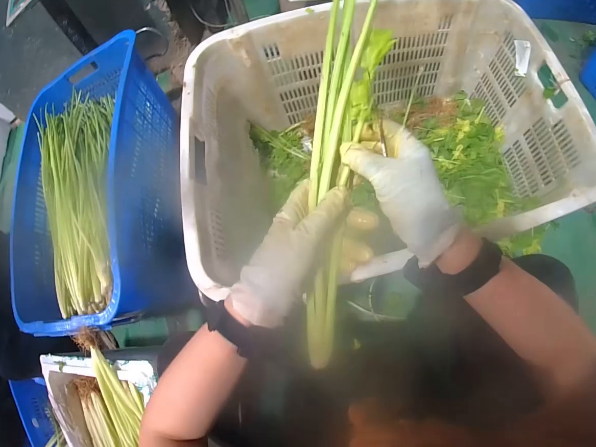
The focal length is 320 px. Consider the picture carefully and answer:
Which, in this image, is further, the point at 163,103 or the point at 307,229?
the point at 163,103

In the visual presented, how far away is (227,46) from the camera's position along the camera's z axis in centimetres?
51.6

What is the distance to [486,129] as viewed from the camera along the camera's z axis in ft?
2.17

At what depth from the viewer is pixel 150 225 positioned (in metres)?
0.59

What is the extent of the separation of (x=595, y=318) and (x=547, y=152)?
47.7cm

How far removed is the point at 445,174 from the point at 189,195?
0.53 meters

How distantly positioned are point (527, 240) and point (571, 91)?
1.356 feet

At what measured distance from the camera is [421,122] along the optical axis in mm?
731

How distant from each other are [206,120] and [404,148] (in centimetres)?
40.4

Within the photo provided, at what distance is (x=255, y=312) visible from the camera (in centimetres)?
26.3

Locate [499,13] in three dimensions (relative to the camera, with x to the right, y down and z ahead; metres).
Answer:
(0.393, -0.446, 0.446)

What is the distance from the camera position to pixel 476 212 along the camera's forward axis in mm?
641

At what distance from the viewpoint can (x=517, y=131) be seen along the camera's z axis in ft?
1.81

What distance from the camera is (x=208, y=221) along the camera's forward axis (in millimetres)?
482

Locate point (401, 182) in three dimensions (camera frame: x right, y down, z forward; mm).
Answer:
(82, -33, 240)

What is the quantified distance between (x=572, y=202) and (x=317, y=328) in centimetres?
39.4

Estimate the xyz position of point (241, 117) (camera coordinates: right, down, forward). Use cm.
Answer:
(-14.7, -25.0, 72.6)

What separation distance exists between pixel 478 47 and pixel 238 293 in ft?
2.38

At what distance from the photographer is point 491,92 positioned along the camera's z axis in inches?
24.15
